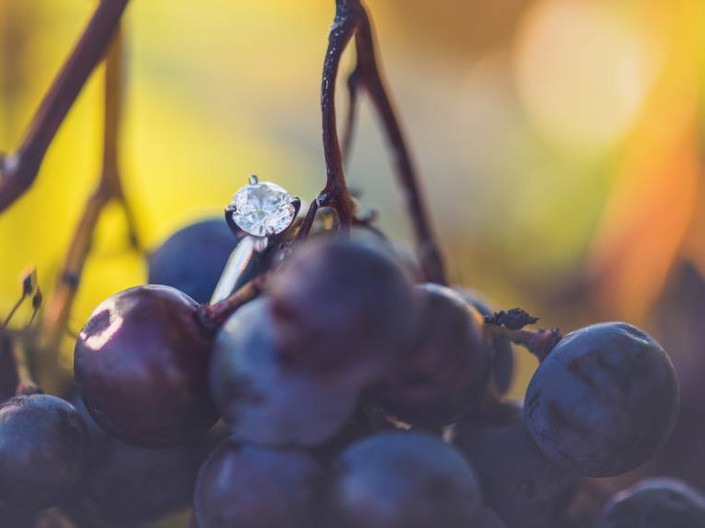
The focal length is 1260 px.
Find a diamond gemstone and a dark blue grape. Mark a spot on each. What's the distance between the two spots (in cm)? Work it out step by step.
Diamond gemstone: pixel (263, 209), depth ≈ 12.2 cm
Dark blue grape: pixel (146, 368), depth ≈ 11.3 cm
Offset across the image ≈ 1.8 cm
Depth offset = 12.2 − 11.3 = 0.9 cm
Distance = √(offset across the image² + depth offset²) = √(1.8² + 0.9²) = 2.0 cm
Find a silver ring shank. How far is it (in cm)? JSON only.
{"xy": [236, 266], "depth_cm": 12.8}
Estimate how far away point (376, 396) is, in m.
0.118
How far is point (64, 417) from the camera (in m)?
0.122
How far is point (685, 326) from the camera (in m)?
0.185
